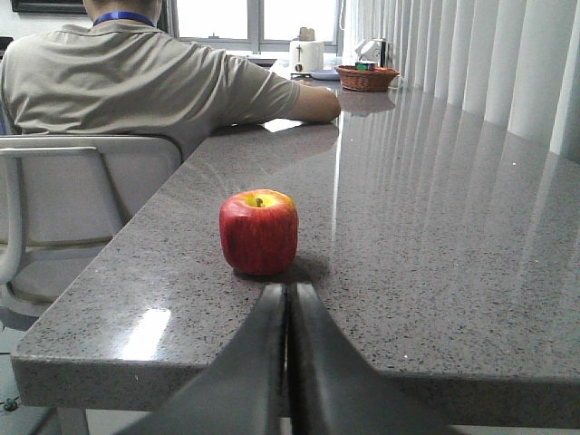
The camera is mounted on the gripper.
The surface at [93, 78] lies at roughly 32 in from the camera.
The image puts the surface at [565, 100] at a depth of 31 in.
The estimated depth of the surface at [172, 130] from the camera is 34 in.
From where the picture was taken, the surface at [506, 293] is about 15 in away.
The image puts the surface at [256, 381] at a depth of 3 in.
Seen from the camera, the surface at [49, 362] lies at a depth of 12 in.
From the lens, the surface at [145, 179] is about 36 in away.
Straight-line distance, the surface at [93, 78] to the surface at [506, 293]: 30 in.
